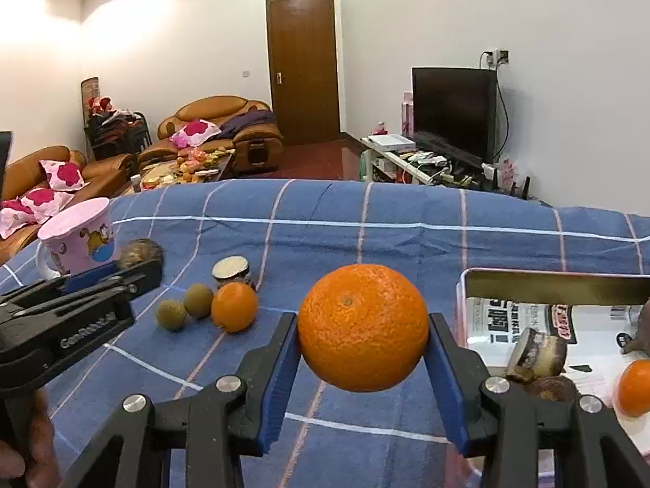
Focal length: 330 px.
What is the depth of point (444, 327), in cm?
10.2
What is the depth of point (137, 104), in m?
3.26
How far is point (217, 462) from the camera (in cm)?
4.7
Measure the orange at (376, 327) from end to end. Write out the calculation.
Real size ≈ 4.2 cm
Edge pixels: (298, 327), (427, 327)
Size in the image = 427 - 298 = 129 px
